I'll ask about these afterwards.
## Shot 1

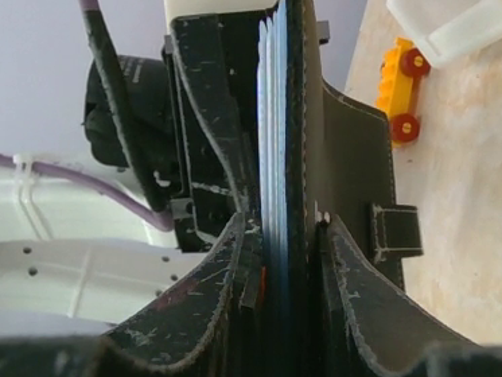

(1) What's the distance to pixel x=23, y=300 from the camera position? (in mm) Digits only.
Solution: 489
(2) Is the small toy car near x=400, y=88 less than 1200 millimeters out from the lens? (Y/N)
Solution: Y.
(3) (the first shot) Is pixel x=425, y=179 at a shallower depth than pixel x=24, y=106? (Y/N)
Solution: Y.
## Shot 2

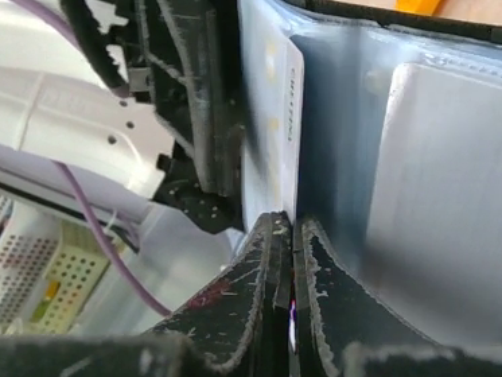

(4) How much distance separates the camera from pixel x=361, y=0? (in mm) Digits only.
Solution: 623
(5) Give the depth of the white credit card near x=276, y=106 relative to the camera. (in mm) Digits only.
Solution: 141
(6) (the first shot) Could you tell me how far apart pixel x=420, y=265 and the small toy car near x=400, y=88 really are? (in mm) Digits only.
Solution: 169
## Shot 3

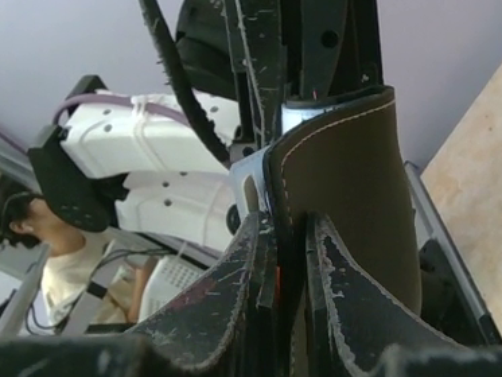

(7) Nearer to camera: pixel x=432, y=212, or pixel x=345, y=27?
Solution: pixel x=345, y=27
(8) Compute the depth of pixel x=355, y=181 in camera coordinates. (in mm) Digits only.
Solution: 155
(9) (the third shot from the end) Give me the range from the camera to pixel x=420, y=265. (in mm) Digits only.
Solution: 477
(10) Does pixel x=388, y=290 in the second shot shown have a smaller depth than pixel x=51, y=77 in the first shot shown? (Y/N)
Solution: Y.
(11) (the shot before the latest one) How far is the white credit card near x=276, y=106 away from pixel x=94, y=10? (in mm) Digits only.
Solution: 228
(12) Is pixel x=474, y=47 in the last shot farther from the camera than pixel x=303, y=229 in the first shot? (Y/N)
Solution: Y.
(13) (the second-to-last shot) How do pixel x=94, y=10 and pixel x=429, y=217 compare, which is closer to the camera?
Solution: pixel x=429, y=217
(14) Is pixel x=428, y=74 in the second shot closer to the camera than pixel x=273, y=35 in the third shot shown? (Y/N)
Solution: Y.
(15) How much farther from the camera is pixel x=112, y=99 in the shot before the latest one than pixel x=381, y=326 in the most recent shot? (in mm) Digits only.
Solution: 382
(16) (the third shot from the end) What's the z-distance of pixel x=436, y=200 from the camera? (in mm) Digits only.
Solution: 470
